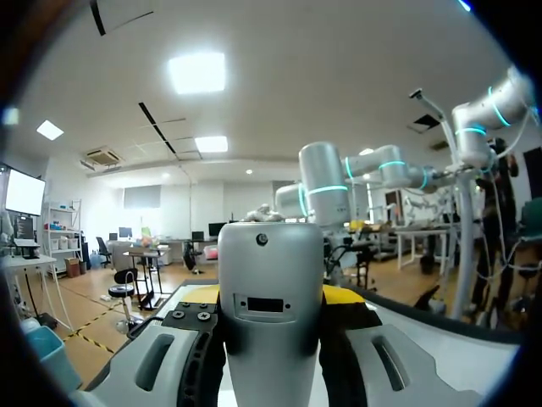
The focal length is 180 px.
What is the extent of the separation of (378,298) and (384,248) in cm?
433.4

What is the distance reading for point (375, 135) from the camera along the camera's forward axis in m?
2.917

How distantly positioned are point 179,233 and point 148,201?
1444 millimetres

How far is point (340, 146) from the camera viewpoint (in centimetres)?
352.5

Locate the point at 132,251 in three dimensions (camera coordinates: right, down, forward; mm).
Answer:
(-1718, 500, 1612)

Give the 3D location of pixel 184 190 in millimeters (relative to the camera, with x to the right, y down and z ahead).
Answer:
(-2570, -549, 4587)

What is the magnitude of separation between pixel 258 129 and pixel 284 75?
1299 millimetres

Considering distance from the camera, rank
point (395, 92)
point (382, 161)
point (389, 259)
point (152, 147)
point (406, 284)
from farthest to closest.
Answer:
point (389, 259), point (152, 147), point (406, 284), point (395, 92), point (382, 161)

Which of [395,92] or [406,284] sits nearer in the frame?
[395,92]

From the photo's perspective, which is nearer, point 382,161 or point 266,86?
point 382,161

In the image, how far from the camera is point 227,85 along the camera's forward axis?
1.699 meters

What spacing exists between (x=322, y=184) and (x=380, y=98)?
8.340 feet

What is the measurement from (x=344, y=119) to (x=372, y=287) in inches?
103.62

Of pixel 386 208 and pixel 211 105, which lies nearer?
pixel 211 105

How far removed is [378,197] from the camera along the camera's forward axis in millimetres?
4746

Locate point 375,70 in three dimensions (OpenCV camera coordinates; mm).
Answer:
(1160, -1608, 1355)

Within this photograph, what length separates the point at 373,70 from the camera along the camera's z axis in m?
1.364

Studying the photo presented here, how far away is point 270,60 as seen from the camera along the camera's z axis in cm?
138.2

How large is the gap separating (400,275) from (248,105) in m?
3.526

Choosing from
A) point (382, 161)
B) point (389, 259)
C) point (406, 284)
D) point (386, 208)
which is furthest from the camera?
point (386, 208)

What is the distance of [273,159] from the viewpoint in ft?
13.627

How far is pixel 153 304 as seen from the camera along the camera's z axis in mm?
1701

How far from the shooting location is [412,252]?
9.100ft
